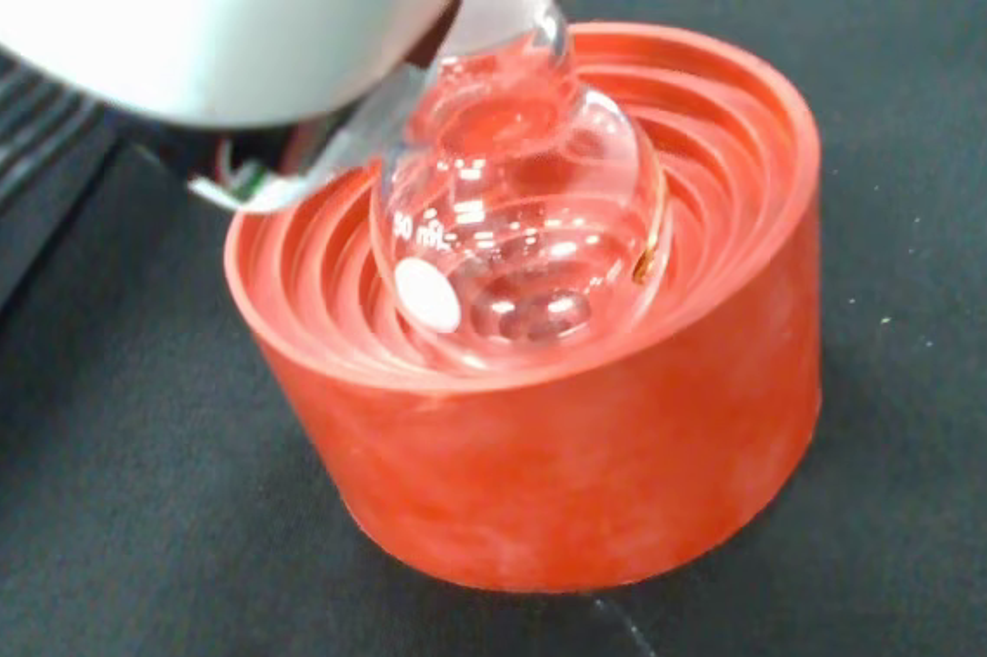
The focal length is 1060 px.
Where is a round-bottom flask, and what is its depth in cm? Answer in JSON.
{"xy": [522, 217], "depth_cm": 15.8}
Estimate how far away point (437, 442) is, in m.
0.15
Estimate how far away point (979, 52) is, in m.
0.26
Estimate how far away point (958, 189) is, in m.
0.22
